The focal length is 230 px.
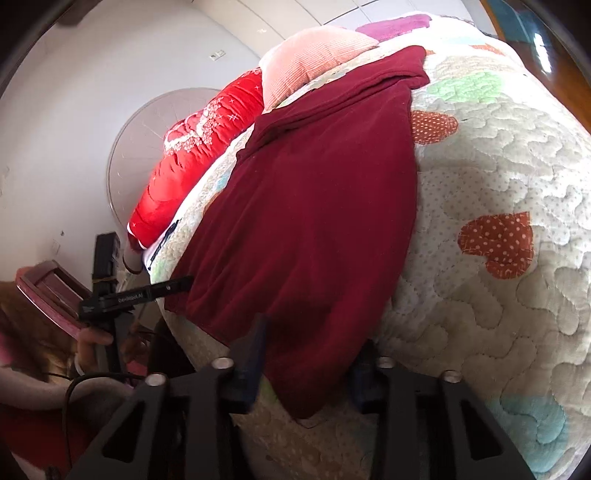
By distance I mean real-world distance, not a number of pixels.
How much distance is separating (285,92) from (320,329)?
0.69 metres

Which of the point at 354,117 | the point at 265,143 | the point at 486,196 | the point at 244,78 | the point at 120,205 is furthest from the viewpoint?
the point at 120,205

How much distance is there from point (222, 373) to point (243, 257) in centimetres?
13.5

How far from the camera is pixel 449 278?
0.08 metres

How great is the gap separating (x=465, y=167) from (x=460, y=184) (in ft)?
0.05

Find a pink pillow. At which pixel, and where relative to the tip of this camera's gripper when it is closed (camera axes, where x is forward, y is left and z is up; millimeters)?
[314,62], offset (331, -49, 584)

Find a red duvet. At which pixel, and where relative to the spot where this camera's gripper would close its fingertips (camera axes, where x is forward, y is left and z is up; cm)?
[195,147], offset (57.5, 36.8, 44.3)

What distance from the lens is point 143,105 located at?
46.82 inches

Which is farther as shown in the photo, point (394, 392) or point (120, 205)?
point (120, 205)

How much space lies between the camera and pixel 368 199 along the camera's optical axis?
0.13m

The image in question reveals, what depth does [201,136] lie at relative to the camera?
702 millimetres

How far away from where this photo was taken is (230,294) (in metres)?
0.18

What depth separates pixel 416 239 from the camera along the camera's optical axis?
104 millimetres

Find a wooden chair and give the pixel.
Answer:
(51, 291)

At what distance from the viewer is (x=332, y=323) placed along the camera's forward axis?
106mm

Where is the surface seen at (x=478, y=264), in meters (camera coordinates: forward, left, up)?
(0.076, -0.078, -0.002)

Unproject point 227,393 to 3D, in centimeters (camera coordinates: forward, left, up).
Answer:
(6.4, 2.3, -4.4)

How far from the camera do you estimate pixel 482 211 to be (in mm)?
83

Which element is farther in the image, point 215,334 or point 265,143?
point 265,143

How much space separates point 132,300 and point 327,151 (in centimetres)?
26.0
